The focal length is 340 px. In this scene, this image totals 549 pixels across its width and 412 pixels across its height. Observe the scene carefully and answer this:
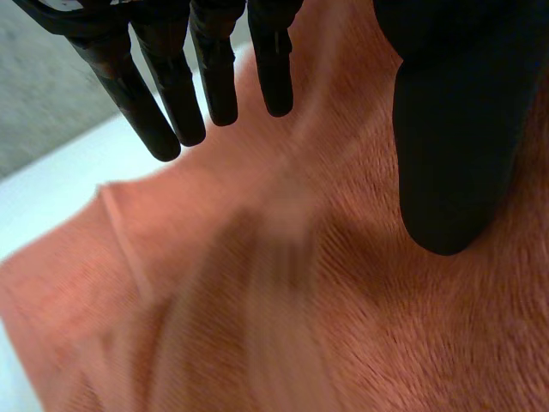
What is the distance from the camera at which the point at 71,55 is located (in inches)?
21.72

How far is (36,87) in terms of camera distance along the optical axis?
0.525m

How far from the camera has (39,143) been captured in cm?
54.7

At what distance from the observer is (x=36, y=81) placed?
524 millimetres

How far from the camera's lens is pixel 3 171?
20.39 inches

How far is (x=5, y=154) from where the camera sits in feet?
1.691
